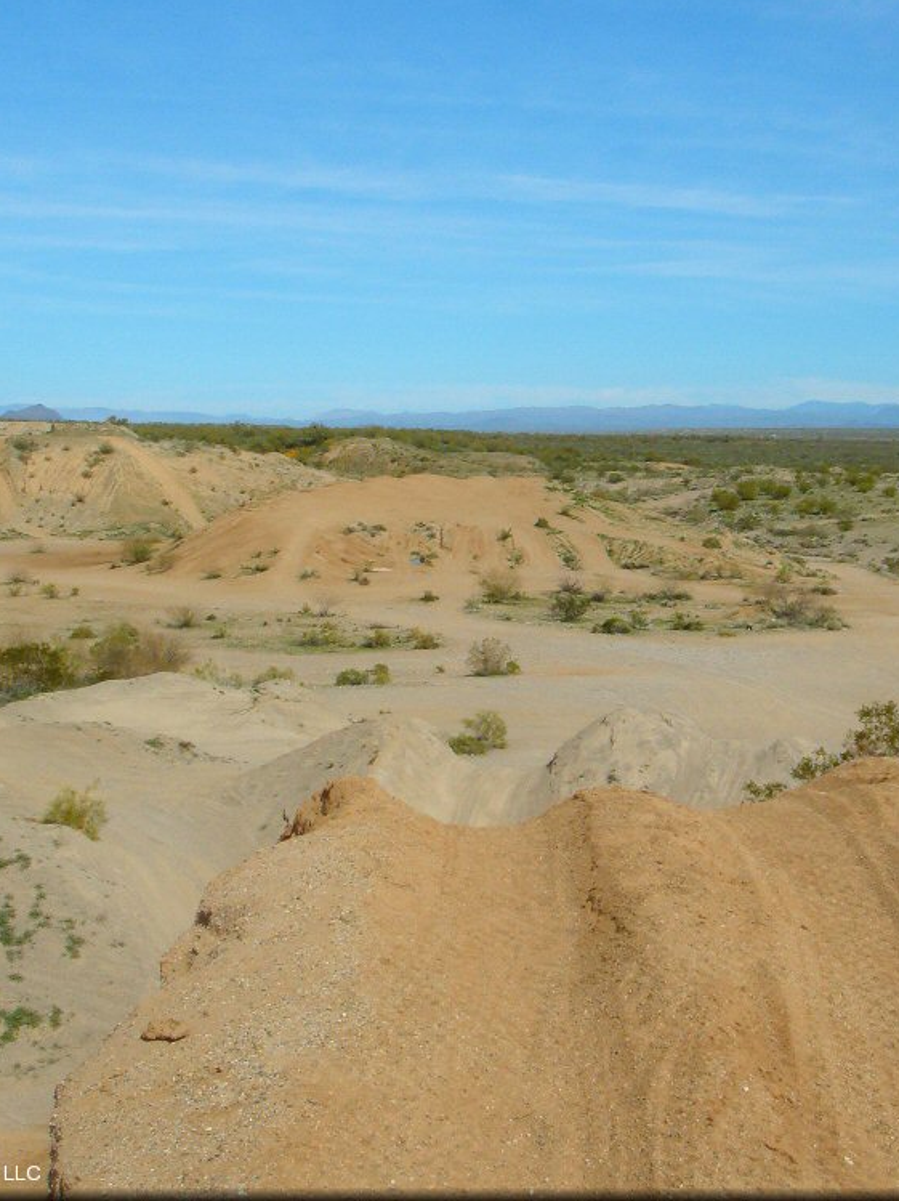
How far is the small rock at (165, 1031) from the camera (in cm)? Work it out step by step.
Edge pixels: (141, 1031), (190, 1031)
True size ≈ 28.7 cm
Apparent size = 190 - 141 = 49 px
Focal length ≈ 1180 px
Depth = focal length * true size / apparent size = 1180 * 28.7 / 49 = 691.1 cm
